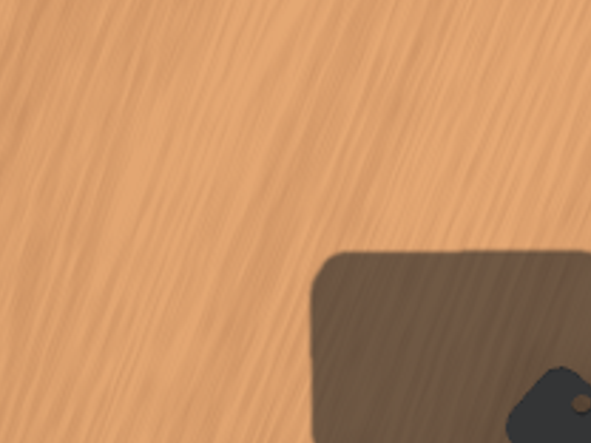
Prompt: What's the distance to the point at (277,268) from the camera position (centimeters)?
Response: Roughly 17.6 cm from the viewpoint.

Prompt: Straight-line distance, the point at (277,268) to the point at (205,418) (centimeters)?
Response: Looks like 3.4 cm.

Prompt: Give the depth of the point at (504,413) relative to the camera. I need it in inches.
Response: The depth is 6.4 in.

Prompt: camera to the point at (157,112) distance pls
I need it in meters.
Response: The point at (157,112) sits about 0.182 m away.

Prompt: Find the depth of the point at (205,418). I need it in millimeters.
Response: Approximately 181 mm.

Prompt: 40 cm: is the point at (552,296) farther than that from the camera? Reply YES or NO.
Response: NO

